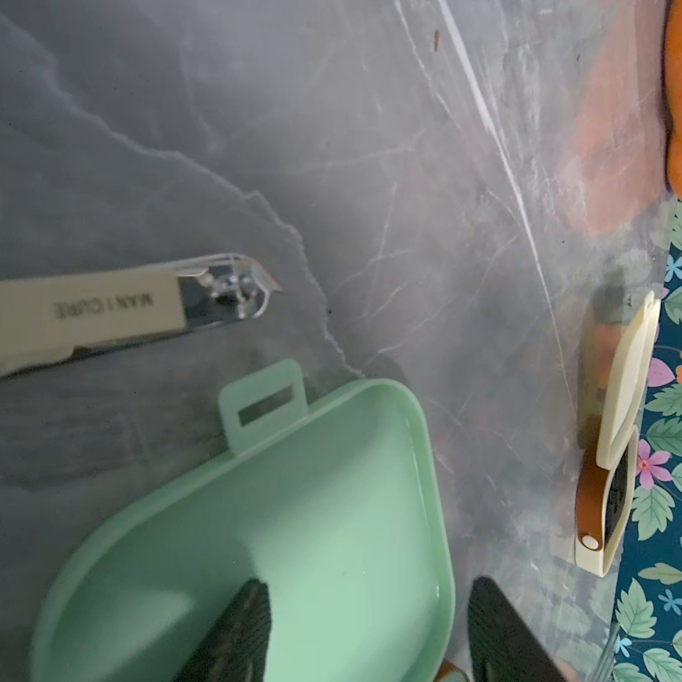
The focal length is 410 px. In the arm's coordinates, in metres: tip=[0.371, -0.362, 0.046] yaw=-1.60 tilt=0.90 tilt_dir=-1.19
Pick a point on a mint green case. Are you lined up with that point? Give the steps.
Mint green case: pixel (312, 509)
Spot straight below the gripper: (306, 555)
Offset right in the picture ~ 0.003 m
Offset up in the picture ~ 0.011 m
Picture right, in the arm's axes = (cos(yaw), sin(yaw)) = (cos(-1.60), sin(-1.60)) = (-0.029, -1.000)
Picture up, in the arm's axes = (-sin(yaw), cos(yaw)) = (1.000, -0.029)
Move = offset right * picture right + offset up * picture up = 0.003 * (-0.029, -1.000) + 0.011 * (1.000, -0.029) = (0.011, -0.003) m
Target = tip + move = (0.371, -0.362) + (0.011, -0.003) = (0.382, -0.365) m
Length of the move = sqrt(0.011**2 + (-0.003)**2) = 0.011 m
Lined up (within 0.02 m)? 0.011 < 0.02, so yes
